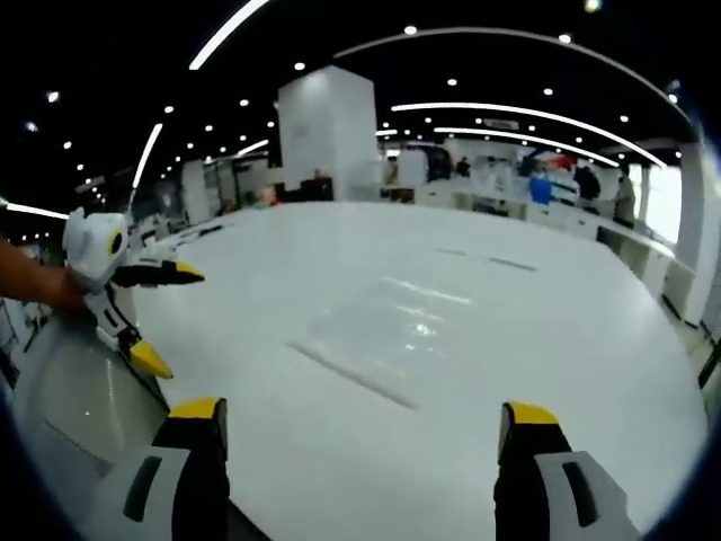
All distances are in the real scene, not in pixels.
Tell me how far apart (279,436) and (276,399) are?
4.3cm

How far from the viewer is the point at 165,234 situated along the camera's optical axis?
10.965 feet

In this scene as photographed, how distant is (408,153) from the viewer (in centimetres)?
213.6

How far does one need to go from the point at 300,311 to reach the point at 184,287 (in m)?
0.34

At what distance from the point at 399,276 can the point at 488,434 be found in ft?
1.02

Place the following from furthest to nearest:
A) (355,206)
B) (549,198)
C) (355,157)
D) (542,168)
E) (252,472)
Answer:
(542,168), (355,157), (549,198), (355,206), (252,472)

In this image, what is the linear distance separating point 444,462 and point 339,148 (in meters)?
2.77

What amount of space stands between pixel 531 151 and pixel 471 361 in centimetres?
583.0

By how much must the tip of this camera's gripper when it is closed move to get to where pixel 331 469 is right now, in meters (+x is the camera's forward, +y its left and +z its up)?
(0.014, 0.034, -0.083)

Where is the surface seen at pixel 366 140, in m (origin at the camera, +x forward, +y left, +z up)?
(2.587, -0.070, 1.844)

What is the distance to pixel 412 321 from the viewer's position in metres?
0.30

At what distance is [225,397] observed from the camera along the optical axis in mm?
200

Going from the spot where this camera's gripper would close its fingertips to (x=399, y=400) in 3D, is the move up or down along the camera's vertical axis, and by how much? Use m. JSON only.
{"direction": "down", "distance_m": 0.049}

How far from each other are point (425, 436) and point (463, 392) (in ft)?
0.20

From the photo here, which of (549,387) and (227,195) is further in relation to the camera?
(227,195)

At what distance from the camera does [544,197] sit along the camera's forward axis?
5.442 ft

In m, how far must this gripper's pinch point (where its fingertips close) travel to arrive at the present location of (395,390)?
0.10

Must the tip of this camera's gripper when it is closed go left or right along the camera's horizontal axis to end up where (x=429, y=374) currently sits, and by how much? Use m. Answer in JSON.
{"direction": "right", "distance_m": 0.058}

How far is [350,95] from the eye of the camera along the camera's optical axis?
217.3cm

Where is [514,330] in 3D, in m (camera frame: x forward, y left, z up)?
(0.266, -0.203, -0.058)

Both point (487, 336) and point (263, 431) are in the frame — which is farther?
point (487, 336)

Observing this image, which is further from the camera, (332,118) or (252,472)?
(332,118)

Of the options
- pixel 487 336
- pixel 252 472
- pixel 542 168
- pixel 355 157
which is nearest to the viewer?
pixel 252 472

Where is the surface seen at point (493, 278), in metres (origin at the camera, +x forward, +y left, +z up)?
(0.399, -0.249, 0.016)

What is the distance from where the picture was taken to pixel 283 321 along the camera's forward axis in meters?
0.32

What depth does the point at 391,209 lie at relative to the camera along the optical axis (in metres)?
1.05

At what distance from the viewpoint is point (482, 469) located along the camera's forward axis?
125mm
